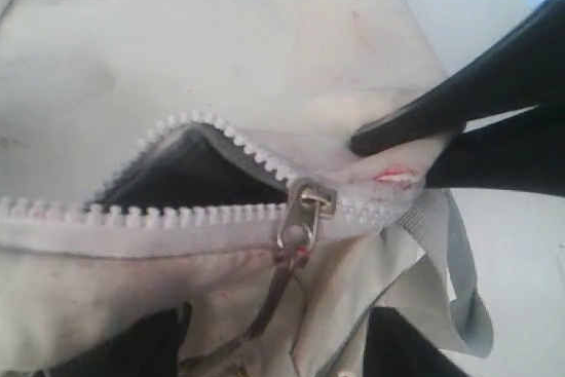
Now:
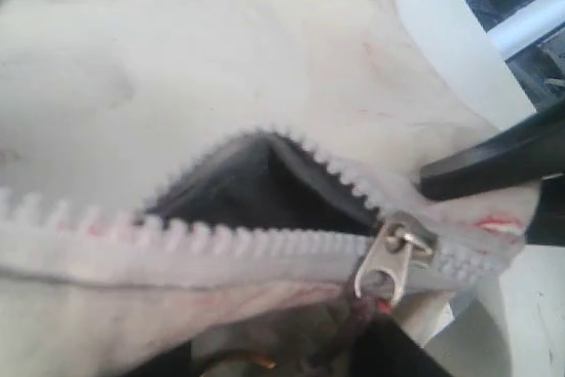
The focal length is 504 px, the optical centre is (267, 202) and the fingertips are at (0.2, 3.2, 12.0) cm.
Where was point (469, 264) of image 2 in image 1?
[368, 211]
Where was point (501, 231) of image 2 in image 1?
[395, 181]
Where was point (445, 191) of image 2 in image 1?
[372, 147]
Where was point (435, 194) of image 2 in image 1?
[363, 151]
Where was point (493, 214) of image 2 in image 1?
[390, 167]
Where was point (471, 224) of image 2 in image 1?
[370, 178]
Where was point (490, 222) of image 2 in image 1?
[385, 175]
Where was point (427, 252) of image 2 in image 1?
[328, 206]
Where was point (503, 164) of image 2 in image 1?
[407, 122]
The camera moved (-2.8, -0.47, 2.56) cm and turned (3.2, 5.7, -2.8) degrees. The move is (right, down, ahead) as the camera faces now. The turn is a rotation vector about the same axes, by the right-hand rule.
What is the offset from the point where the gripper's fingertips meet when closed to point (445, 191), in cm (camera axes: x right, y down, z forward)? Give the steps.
In image 1: (372, 147)
Lens distortion: small
Without the rotation = (372, 147) rotated by (-3.2, -5.7, 2.8) degrees = (322, 180)
Parallax in x = 322 - 445 = -123 px
Pixels from centre = 322 - 267 = 55 px
Depth = (focal length · move right - pixels from centre · move ahead) / parallax = (504 · (-2.8) - 55 · 2.56) / (-123) = (-1411.2 - 140.8) / (-123) = -1552 / (-123) = 12.6 cm
Right of the camera = (x - centre x) · depth / focal length = (445 - 267) · 12.6 / 504 = 4.4 cm
Down from the camera = (y - centre y) · depth / focal length = (191 - 202) · 12.6 / 504 = -0.3 cm
Offset = (right, down, depth) - fingertips = (4.4, -0.3, 12.6) - (0.2, 3.2, 12.0) = (4.2, -3.5, 0.6) cm
Is that point where the fingertips would close? no
